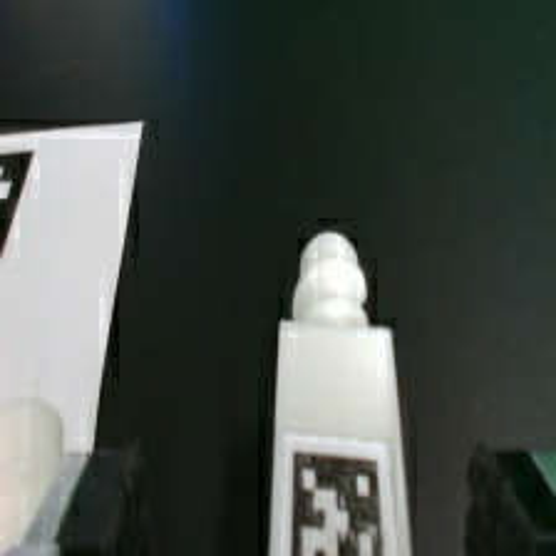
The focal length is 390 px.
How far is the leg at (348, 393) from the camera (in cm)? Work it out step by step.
True size: about 3.0 cm
Opposite edges: (276, 393), (395, 393)
Size in the image = 395 - 276 = 119 px
Depth = focal length * true size / size in the image = 390 * 3.0 / 119 = 9.8 cm
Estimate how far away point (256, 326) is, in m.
0.15
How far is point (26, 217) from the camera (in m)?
0.17
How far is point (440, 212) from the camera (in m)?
0.17
